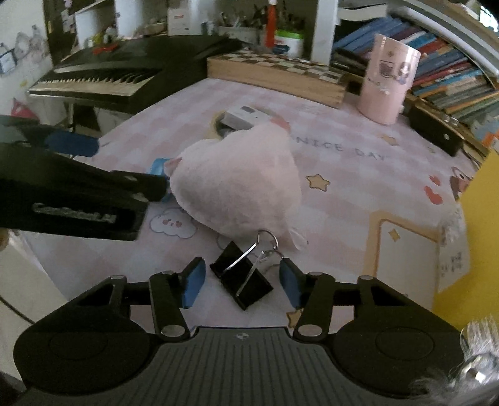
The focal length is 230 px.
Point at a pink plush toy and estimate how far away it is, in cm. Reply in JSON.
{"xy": [236, 184], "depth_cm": 14.8}
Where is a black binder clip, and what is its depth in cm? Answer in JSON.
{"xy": [241, 279], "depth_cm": 15.3}
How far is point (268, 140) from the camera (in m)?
0.151
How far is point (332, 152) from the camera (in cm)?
28.1
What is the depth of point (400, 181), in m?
0.253
